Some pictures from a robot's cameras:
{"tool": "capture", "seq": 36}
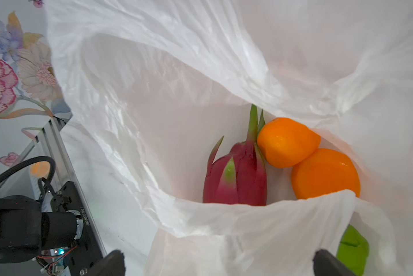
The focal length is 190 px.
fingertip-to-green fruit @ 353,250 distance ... 17.3 cm
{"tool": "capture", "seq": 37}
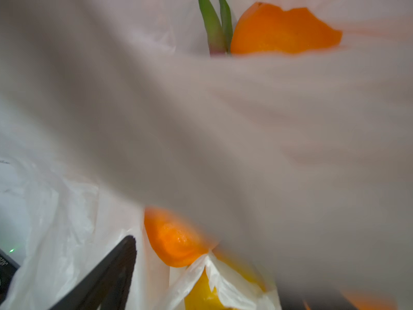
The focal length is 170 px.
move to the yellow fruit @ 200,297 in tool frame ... 0.1 cm right, 7.7 cm down, 1.2 cm forward
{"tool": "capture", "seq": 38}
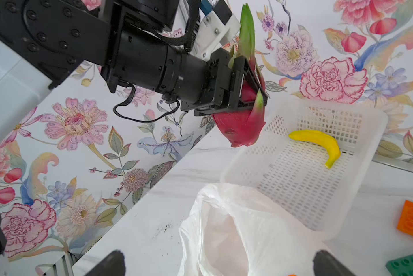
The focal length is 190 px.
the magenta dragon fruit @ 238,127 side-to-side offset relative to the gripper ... 3.8 cm right
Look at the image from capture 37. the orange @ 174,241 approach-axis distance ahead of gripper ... 3.3 cm
